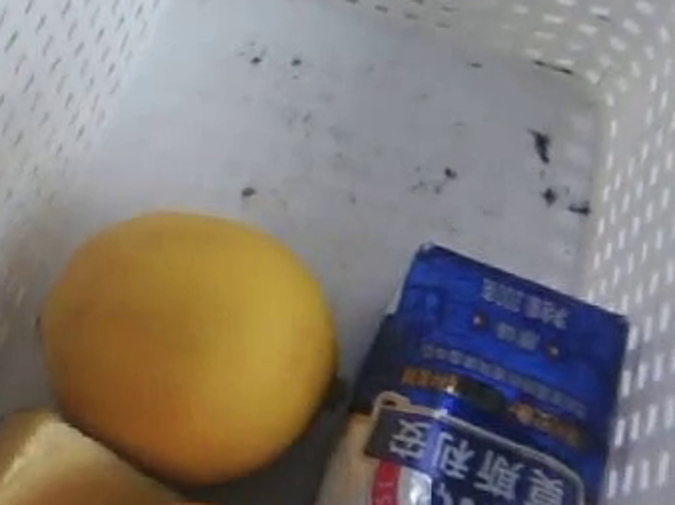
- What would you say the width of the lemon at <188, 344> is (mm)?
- Maybe 58 millimetres.
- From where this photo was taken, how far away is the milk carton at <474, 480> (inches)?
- Approximately 7.0 inches.
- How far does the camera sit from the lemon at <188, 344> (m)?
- Somewhere near 0.184 metres.
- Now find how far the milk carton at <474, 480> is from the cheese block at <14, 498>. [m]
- 0.082 metres
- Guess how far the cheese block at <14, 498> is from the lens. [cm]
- Roughly 17.5 centimetres from the viewpoint.
